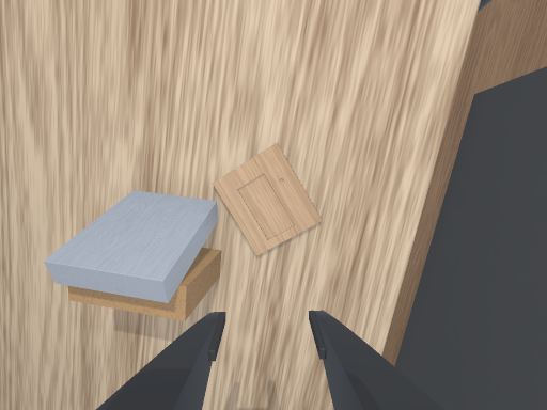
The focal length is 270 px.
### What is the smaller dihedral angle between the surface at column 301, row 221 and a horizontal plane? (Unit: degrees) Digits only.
0

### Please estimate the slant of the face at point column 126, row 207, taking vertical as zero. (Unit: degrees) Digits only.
21

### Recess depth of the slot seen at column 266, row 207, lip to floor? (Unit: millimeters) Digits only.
3

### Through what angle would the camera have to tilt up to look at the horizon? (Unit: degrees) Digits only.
77

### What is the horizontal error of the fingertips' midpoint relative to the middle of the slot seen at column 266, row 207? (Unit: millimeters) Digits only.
40

